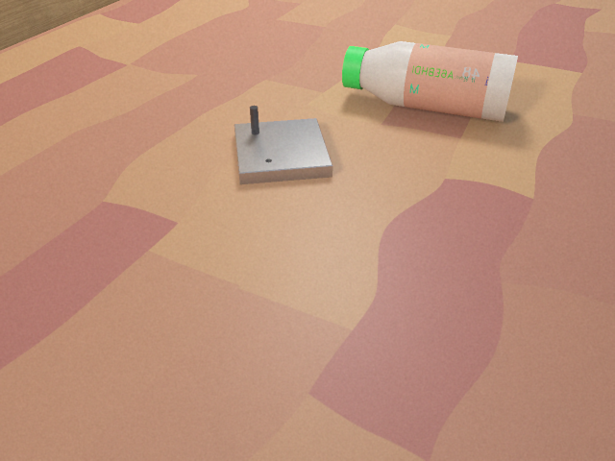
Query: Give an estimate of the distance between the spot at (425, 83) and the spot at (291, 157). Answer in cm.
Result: 11.3
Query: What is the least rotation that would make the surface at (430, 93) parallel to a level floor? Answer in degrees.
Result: 86
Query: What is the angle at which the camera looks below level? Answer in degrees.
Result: 38
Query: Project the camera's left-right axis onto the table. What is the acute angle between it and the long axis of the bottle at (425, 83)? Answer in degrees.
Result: 20
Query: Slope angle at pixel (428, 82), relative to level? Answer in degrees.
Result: 73
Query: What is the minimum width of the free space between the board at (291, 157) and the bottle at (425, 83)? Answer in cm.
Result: 4.5
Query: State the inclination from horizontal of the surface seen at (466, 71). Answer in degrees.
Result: 47
